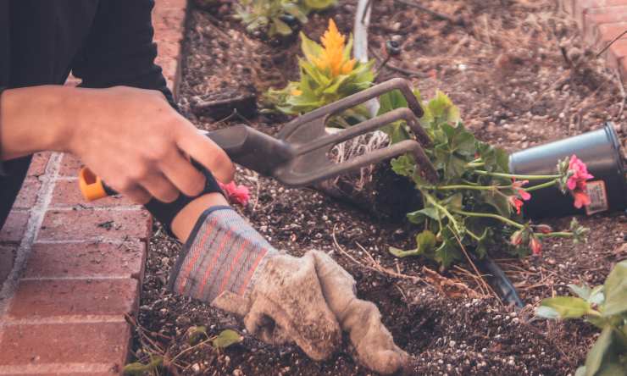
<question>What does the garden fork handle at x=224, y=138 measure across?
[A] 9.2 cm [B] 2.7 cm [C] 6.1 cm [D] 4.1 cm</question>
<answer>B</answer>
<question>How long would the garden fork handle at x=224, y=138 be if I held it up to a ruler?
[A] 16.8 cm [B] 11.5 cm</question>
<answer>A</answer>
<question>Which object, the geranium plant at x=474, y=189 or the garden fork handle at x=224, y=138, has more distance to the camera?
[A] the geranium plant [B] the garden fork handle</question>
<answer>A</answer>
